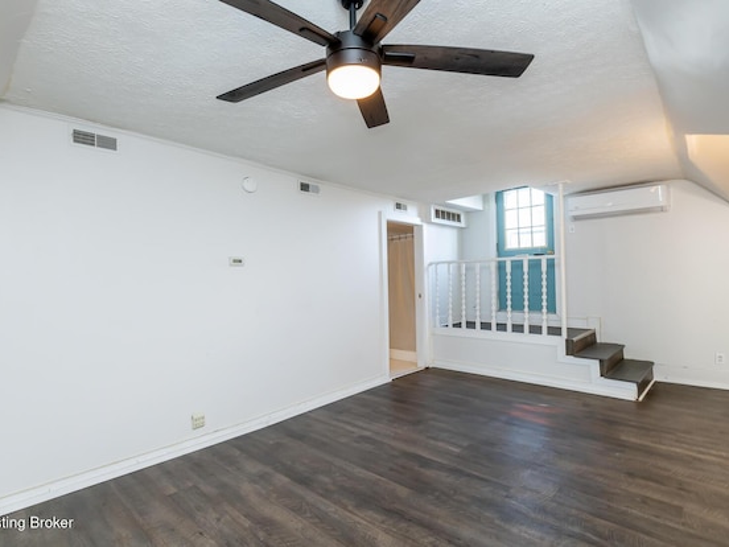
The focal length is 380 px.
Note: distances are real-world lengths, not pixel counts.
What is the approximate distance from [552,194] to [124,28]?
16.5 feet

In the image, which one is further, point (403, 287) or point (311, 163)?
point (403, 287)

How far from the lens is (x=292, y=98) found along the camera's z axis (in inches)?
86.9

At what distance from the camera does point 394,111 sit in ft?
7.95

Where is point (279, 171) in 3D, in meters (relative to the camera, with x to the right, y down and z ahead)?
(-0.81, -0.97, 3.58)

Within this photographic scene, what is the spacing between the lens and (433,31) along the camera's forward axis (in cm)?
167

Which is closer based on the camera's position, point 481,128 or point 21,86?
point 21,86

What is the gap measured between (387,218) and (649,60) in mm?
3144

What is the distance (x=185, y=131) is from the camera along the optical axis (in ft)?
8.72

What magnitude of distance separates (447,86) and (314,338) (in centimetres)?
263

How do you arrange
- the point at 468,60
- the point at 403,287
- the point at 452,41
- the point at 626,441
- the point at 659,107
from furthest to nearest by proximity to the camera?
1. the point at 403,287
2. the point at 626,441
3. the point at 659,107
4. the point at 452,41
5. the point at 468,60

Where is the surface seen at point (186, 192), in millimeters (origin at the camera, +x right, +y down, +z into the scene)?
(-1393, -635, 2931)

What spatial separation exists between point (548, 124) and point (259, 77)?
1.97 meters

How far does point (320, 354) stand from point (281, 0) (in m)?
3.12

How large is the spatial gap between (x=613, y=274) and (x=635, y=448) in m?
2.59

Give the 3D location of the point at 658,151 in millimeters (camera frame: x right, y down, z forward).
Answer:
(2506, -1044, 3323)

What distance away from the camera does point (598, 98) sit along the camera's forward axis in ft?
7.60

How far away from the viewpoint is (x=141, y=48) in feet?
5.60

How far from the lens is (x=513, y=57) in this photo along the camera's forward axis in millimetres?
1422

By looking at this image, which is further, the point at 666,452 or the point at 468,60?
the point at 666,452

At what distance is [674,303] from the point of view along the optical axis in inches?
174

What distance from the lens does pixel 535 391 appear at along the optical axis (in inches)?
166

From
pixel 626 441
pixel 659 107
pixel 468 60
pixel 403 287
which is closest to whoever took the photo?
pixel 468 60
